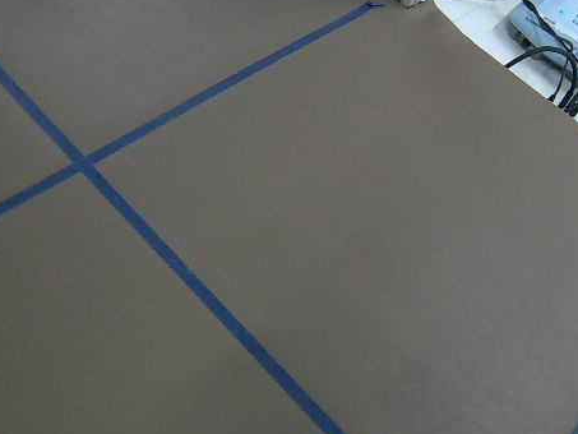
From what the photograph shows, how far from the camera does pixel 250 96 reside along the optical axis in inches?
20.79

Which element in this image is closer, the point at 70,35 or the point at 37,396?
the point at 37,396

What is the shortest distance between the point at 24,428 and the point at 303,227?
23.3 cm

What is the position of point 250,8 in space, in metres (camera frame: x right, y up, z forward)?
(-0.037, 0.205, 0.592)

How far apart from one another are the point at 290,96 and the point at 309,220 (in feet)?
0.432

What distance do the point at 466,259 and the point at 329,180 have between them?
0.128m

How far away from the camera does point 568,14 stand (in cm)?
80.9

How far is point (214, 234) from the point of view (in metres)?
0.445

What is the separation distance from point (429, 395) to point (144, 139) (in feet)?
0.967

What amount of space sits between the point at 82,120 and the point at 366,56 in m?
0.272

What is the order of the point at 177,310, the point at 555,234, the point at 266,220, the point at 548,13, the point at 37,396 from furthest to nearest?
the point at 548,13, the point at 555,234, the point at 266,220, the point at 177,310, the point at 37,396

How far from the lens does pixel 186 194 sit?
1.511 feet

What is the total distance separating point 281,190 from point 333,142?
73mm

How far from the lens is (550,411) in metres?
0.407

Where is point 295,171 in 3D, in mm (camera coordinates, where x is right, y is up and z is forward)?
(5, 37, 490)

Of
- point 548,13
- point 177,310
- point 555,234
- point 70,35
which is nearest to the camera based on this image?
point 177,310

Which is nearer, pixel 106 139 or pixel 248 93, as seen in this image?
pixel 106 139

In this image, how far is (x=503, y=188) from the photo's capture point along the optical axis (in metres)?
0.517

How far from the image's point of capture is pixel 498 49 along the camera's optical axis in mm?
786

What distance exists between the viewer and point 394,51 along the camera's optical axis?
23.31 inches

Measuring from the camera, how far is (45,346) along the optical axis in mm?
380

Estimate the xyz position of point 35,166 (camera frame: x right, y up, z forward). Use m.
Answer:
(-0.191, 0.038, 0.453)
